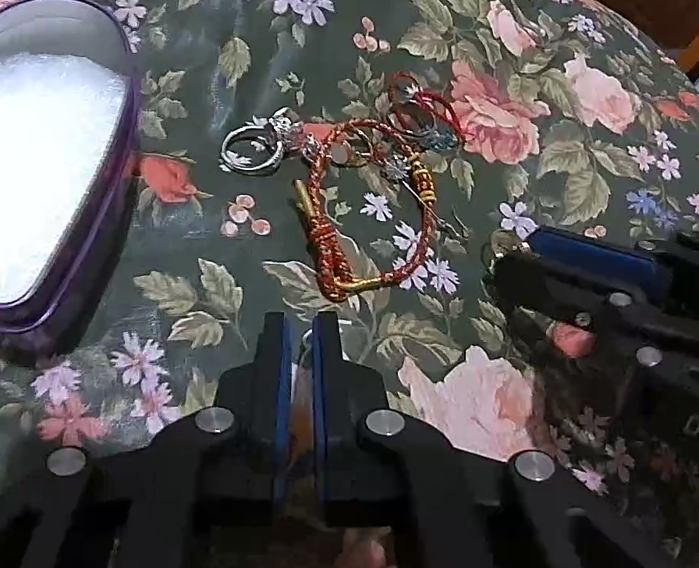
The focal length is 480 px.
- What distance is the spot at column 213, row 477 from the camera at? [centimetres]
- ~7.1 cm
- What distance is the spot at column 518, row 175 from the camera at? [centimetres]
- ~20.3 cm
- What distance is the spot at column 165, row 329 from the camera at? [centimetres]
- ~11.9 cm
